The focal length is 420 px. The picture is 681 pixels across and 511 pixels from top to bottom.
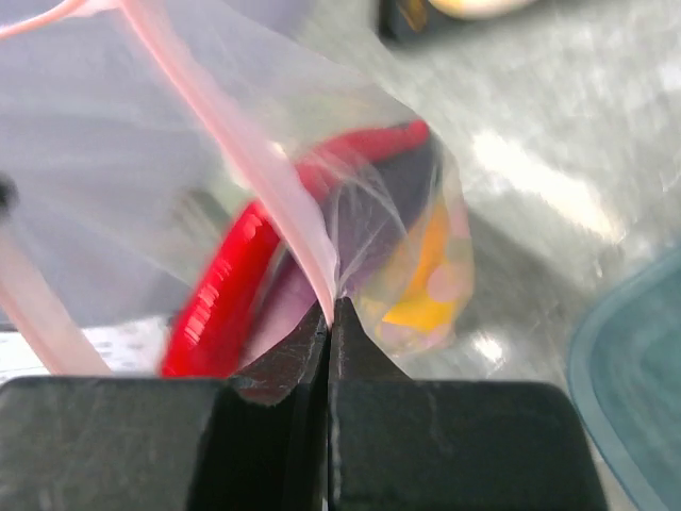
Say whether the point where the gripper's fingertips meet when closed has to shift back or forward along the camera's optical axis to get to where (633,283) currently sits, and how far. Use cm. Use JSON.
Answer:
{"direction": "forward", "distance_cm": 20.4}

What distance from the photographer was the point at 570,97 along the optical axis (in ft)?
1.289

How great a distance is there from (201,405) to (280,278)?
0.135m

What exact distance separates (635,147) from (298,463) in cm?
41.4

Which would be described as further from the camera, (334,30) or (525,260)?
(334,30)

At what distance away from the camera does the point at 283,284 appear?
0.167 metres

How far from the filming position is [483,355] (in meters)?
0.419

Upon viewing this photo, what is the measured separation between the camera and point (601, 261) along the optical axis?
0.368 m

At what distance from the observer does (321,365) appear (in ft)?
0.285

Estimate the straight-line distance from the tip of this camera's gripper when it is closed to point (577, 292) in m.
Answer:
0.312

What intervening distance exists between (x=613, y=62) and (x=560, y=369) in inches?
11.19

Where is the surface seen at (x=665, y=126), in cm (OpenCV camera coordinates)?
(26.9, -10.8, 35.0)

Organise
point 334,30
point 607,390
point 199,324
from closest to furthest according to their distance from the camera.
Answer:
point 199,324 → point 607,390 → point 334,30

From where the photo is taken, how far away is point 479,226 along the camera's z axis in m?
0.433

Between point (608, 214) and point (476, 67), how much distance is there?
206 millimetres

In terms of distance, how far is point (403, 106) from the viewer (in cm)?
49.3

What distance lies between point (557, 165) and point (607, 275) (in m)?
0.111

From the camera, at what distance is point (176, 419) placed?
0.105ft

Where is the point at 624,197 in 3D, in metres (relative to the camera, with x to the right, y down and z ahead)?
(0.241, -0.049, 0.362)

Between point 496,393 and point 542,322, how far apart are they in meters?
0.400

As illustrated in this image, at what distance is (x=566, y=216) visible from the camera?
1.269 feet

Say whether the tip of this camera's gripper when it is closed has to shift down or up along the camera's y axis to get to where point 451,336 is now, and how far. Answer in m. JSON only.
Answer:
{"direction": "down", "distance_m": 0.069}

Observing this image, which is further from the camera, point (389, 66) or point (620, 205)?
point (389, 66)

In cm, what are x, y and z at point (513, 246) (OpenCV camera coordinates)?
(16.2, -0.7, 41.1)

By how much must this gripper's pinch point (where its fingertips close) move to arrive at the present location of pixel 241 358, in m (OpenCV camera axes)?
(-0.037, 0.023, 0.015)

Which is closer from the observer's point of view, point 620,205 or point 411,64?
point 620,205

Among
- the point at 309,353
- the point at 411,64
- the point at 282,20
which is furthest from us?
the point at 282,20
